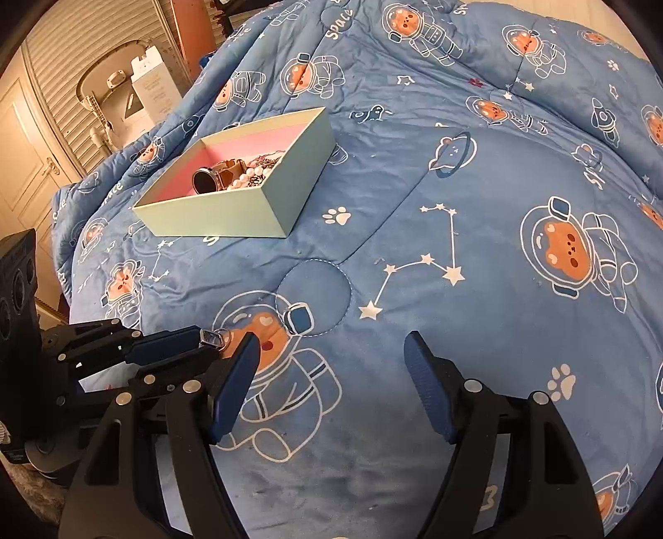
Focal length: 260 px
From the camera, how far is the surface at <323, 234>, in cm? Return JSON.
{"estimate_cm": 18.6}
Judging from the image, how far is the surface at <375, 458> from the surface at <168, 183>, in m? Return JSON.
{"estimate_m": 0.348}
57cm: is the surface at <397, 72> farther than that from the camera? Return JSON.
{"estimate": false}
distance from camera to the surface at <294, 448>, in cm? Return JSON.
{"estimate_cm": 10.2}
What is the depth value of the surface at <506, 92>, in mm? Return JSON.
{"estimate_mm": 240}
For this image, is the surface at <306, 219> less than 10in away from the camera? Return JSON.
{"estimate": true}
